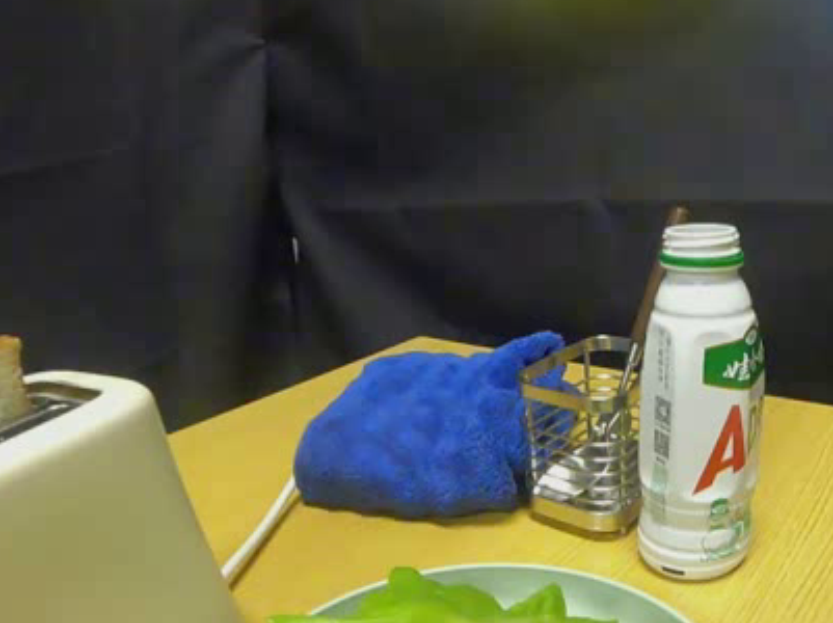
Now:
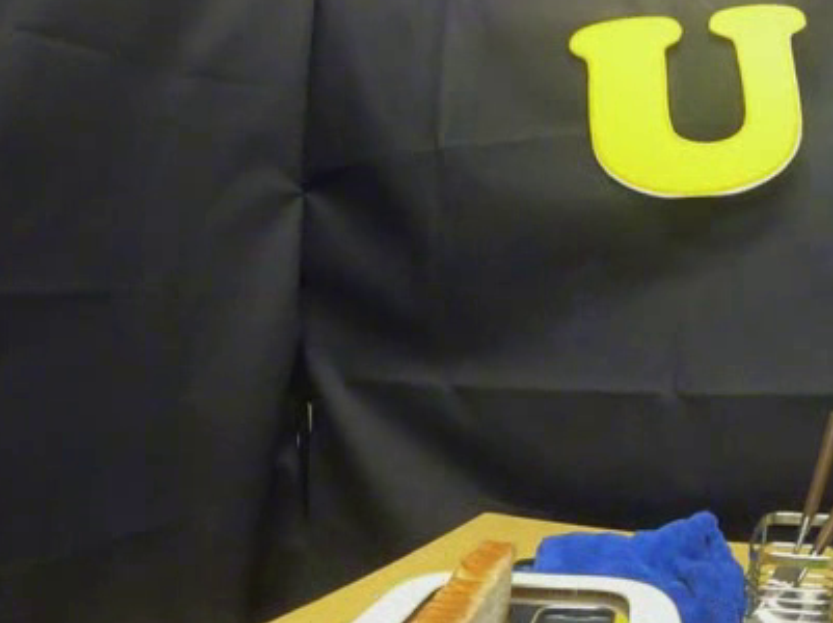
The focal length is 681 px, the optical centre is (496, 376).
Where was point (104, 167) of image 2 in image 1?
[55, 58]
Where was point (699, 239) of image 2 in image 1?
[623, 39]
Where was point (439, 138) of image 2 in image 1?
out of view
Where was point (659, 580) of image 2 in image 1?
[446, 408]
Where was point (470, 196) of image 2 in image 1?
[399, 23]
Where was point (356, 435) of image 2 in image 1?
[329, 272]
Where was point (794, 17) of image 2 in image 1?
out of view
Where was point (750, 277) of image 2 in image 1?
[675, 73]
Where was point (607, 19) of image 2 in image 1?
out of view
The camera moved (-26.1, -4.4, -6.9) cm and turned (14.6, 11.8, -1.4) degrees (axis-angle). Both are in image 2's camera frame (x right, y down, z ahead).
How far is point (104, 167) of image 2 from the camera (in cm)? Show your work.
Match in image 1: (55, 58)
Lens distortion: too large to triangulate
Depth by eye ≈ 78.4 cm
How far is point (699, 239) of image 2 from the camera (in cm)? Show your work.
Match in image 1: (623, 39)
Lens distortion: too large to triangulate
Depth by eye ≈ 81.5 cm
